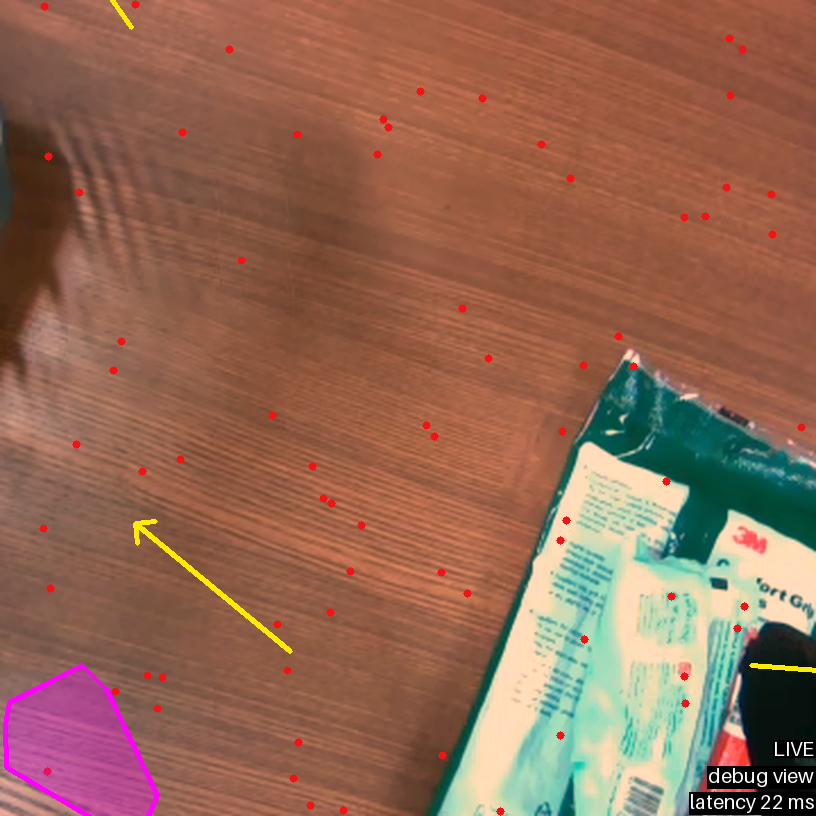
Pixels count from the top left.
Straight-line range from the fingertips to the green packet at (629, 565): 8.7 inches.
